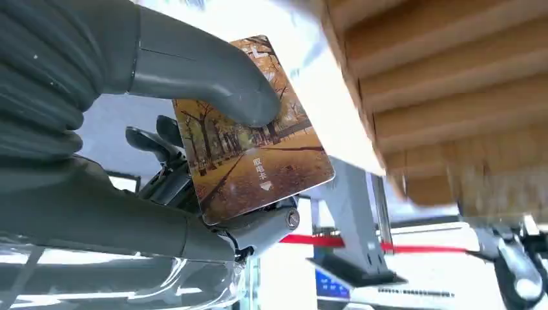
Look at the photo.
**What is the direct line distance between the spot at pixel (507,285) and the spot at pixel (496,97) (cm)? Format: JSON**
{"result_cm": 190.6}

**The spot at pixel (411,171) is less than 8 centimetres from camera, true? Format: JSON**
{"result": false}

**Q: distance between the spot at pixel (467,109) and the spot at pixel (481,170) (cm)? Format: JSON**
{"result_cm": 3.5}

